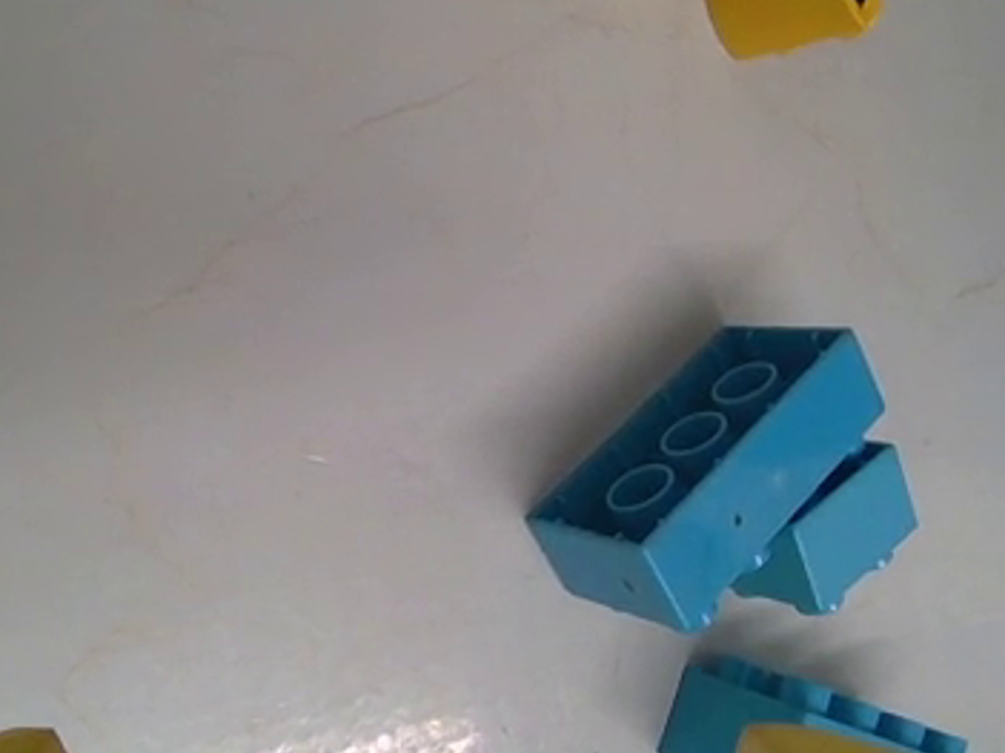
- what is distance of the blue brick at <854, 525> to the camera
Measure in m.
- 0.210 metres
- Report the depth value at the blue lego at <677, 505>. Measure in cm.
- 19.0 centimetres
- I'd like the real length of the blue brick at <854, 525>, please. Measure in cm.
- 3.4 centimetres
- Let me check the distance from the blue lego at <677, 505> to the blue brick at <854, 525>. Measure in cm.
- 4.5 centimetres
